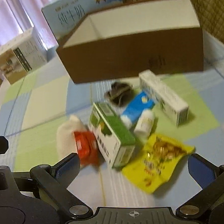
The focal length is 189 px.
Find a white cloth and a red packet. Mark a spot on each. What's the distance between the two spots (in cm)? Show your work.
White cloth: at (65, 135), depth ≈ 32.2 cm
Red packet: at (85, 147), depth ≈ 30.0 cm
Offset in the image plane ≈ 4.6 cm
Depth offset = 32.2 - 30.0 = 2.2 cm
Distance = √(offset in the image plane² + depth offset²) = √(4.6² + 2.2²) = 5.1 cm
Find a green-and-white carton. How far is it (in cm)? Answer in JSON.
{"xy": [113, 134], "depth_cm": 28.5}
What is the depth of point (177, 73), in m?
0.431
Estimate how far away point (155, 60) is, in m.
0.409
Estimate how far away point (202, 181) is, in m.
0.102
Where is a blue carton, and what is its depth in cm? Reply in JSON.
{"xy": [138, 106], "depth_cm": 37.9}
